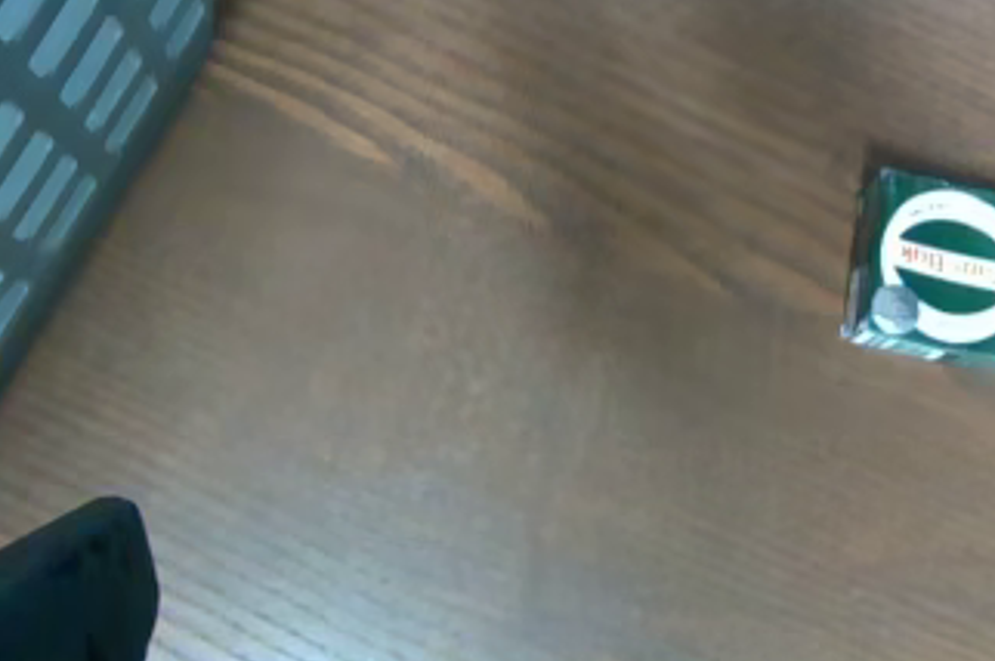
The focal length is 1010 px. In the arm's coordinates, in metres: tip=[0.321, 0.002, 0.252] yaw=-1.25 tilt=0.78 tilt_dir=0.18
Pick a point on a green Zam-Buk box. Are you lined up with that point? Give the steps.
Green Zam-Buk box: pixel (947, 236)
Spot straight below the gripper: (512, 535)
Error right in the image ≈ 0.152 m
Error up in the image ≈ 0.105 m
Image right, in the arm's axes = (cos(yaw), sin(yaw)) = (cos(-1.25), sin(-1.25)) = (0.315, -0.949)
Image up, in the arm's axes = (-sin(yaw), cos(yaw)) = (0.949, 0.315)
Move = error right · image right + error up · image up = 0.152 · (0.315, -0.949) + 0.105 · (0.949, 0.315) = (0.148, -0.111) m
Goal = tip + move = (0.321, 0.002) + (0.148, -0.111) = (0.469, -0.109) m
Length of the move = √(0.148² + (-0.111)²) = 0.185 m
Lined up (within 0.02 m)? 0.185 ≥ 0.02, so no
